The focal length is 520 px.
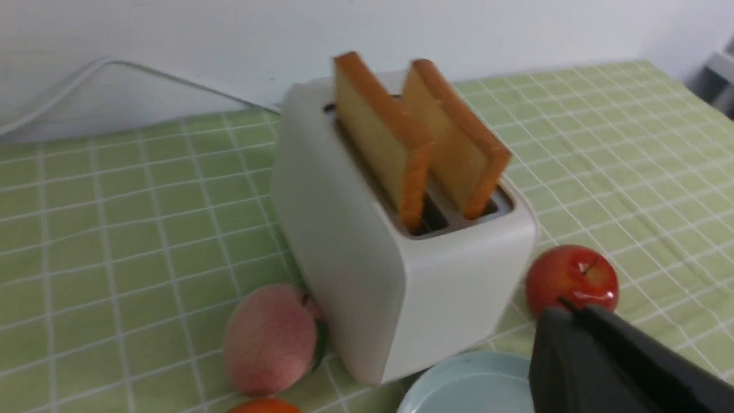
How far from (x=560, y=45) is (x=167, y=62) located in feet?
1.878

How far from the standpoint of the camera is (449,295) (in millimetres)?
335

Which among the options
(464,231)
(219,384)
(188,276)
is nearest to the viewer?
(464,231)

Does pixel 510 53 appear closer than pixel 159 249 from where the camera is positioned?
No

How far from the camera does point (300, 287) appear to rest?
1.514 feet

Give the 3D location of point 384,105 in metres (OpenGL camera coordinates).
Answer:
(0.008, 0.066, -0.320)

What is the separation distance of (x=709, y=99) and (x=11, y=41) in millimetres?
1199

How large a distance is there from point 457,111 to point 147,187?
0.338 m

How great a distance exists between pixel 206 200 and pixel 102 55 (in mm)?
175

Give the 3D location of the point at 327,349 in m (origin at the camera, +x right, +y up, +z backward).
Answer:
(-0.036, -0.111, -0.423)

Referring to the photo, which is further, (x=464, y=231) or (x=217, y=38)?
(x=217, y=38)

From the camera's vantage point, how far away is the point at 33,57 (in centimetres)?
49.3

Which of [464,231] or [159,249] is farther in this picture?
[159,249]

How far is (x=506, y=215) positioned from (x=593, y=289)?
14.3 centimetres

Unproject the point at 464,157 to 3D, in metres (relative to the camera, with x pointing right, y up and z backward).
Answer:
(0.061, 0.036, -0.337)

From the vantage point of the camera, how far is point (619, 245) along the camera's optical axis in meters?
0.576

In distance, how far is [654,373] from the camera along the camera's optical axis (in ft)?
0.294

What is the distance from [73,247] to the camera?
47.0cm

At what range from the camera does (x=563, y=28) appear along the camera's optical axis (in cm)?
77.4

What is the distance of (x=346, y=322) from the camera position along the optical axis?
373 millimetres

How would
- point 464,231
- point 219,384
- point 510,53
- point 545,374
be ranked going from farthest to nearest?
point 510,53
point 219,384
point 464,231
point 545,374

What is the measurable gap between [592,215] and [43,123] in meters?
0.608

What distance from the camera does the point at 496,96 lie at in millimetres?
765
